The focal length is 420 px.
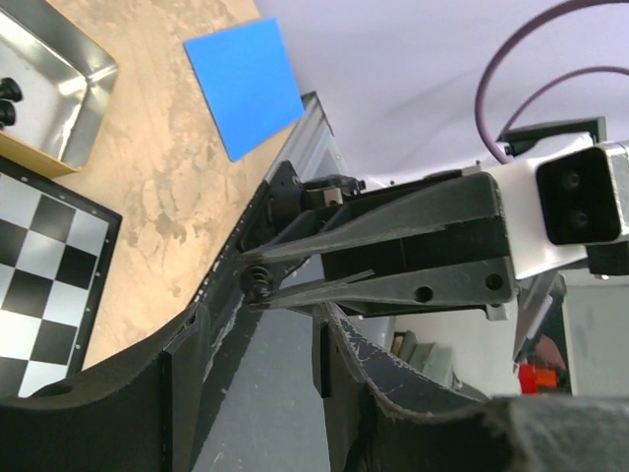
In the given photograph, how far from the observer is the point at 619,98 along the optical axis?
0.664 metres

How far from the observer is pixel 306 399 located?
0.670m

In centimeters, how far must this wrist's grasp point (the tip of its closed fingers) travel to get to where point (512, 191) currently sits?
14.1

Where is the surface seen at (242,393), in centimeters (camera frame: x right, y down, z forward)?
(-9.3, 20.2, 53.3)

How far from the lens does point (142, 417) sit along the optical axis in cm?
7.3

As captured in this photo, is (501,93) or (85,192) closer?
(85,192)

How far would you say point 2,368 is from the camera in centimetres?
28.6

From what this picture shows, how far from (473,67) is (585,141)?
28.3cm

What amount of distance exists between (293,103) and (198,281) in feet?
1.193

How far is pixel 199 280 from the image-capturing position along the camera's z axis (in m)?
0.496

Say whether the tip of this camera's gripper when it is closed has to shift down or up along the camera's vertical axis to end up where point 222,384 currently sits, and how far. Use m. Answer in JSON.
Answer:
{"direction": "down", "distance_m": 0.152}

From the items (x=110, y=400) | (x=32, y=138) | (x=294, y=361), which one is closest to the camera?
(x=110, y=400)

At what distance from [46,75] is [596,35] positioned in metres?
0.696

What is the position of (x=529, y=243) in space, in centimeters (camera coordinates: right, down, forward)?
(10.5, 0.4, 21.3)

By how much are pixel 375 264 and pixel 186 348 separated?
0.447 feet

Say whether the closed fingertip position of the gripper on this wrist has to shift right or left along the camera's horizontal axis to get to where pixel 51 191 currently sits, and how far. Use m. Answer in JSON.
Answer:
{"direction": "left", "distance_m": 0.198}

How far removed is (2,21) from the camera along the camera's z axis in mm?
320

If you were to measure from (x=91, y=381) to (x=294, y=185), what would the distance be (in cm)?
62.2

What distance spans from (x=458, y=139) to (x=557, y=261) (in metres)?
0.622

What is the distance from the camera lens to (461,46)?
67.8cm

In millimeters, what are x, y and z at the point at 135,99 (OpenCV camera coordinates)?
(-190, -144, 435)

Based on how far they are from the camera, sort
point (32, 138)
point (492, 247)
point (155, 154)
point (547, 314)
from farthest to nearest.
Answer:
1. point (547, 314)
2. point (155, 154)
3. point (32, 138)
4. point (492, 247)

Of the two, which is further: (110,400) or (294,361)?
(294,361)

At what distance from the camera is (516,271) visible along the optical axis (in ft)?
0.694

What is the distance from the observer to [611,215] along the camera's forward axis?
0.601 ft

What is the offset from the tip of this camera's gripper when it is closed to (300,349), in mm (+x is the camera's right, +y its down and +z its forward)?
(-7, 154, 521)
